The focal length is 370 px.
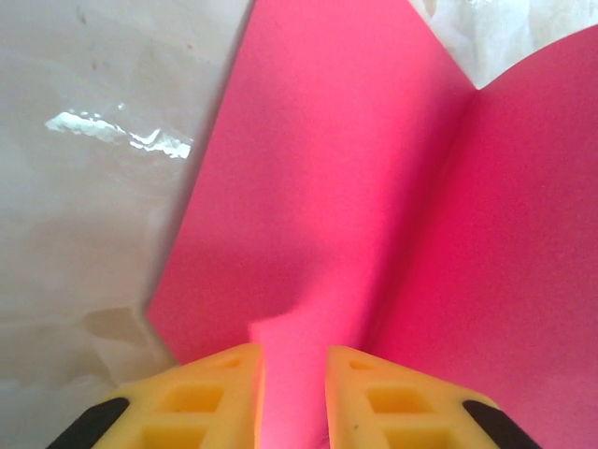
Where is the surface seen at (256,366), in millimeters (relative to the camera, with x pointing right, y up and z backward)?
(-8, -30, -79)

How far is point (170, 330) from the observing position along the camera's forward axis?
0.087 m

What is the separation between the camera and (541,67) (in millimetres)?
98

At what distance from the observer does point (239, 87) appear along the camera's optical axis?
0.254 feet

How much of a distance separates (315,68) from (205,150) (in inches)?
1.32

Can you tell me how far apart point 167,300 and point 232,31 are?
0.059 m

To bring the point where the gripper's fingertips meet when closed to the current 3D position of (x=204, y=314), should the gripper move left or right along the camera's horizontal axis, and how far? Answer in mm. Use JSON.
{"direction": "left", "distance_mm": 23}

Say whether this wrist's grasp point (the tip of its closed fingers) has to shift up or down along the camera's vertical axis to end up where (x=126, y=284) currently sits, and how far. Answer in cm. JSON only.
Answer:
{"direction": "up", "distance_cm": 2.2}

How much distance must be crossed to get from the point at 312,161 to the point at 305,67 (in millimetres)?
23

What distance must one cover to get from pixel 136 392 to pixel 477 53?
5.70 inches

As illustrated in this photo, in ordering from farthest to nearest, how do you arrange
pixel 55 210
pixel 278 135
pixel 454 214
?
1. pixel 454 214
2. pixel 278 135
3. pixel 55 210

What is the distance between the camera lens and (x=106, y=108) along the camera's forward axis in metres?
0.063

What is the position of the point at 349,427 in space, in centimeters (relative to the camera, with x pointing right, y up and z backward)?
(0.9, -3.3, -6.1)

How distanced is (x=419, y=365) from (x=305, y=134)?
7.5cm

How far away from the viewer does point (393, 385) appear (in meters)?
0.070

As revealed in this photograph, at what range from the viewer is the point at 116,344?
0.080 meters

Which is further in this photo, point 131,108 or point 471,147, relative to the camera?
point 471,147

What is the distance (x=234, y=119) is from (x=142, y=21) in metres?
0.025

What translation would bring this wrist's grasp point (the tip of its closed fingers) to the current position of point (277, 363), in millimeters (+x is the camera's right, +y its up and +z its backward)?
(-5, -7, -19)

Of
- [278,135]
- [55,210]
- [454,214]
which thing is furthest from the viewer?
[454,214]

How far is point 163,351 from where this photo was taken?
0.088m

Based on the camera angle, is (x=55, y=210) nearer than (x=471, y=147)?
Yes

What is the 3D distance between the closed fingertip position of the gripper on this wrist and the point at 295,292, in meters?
0.020

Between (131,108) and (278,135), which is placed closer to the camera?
(131,108)

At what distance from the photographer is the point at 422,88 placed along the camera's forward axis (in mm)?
113

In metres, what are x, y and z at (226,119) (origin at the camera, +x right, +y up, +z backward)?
(-0.014, 0.023, -0.078)

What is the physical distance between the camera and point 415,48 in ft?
0.349
